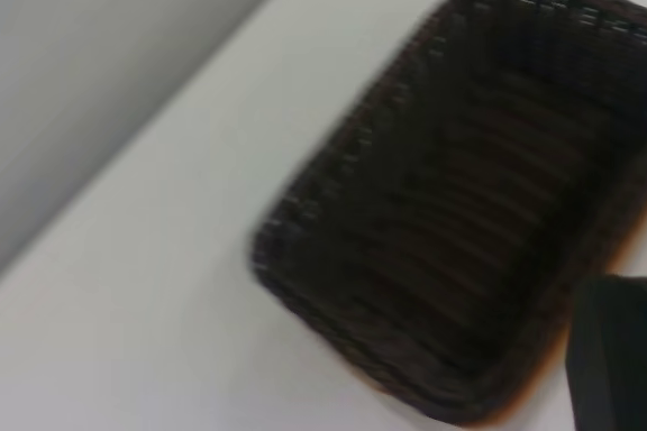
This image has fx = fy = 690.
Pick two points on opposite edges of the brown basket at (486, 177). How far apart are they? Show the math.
True span ≈ 20.9 cm
Edge pixels: (367, 93), (609, 258)
Apparent span = √((609 − 367)² + (258 − 93)²) = 293 px
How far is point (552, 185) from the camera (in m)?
0.536
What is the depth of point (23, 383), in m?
0.607
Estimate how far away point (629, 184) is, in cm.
42.4
